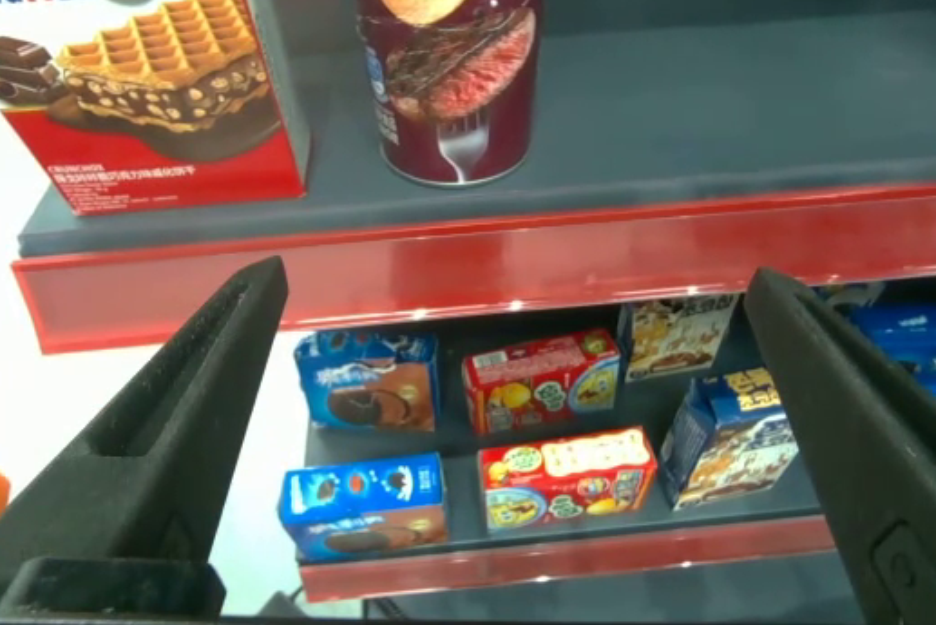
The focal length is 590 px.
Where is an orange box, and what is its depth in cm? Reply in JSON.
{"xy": [554, 480], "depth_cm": 46.8}
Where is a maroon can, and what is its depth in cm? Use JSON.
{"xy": [451, 35], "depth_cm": 19.3}
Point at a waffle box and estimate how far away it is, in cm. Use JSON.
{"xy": [140, 86], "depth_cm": 19.4}
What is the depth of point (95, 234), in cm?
22.6
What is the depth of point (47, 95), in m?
0.194
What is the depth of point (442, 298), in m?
0.242
